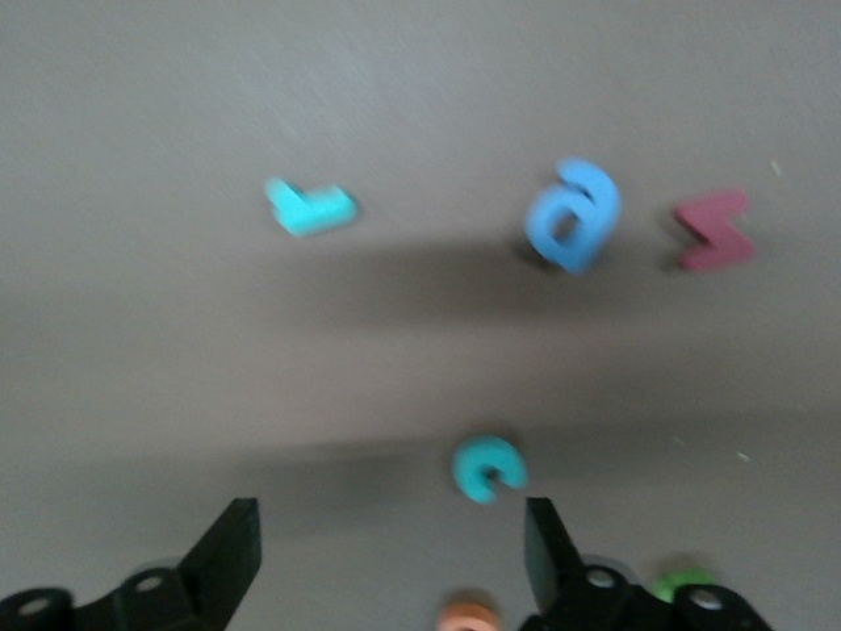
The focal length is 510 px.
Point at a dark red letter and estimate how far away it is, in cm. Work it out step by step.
Pixel: (715, 230)
Edges: (707, 196), (718, 267)
Size in the image = sqrt((718 - 707)^2 + (267 - 196)^2) = 72 px
Physical size: about 2.4 cm
Distance from the camera = focal length * physical size / size in the image = 510 * 2.4 / 72 = 17.0 cm
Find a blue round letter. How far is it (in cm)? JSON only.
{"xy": [574, 213], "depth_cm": 16.9}
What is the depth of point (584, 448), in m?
0.198
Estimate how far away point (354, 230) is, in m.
0.178
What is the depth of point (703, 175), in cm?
17.0
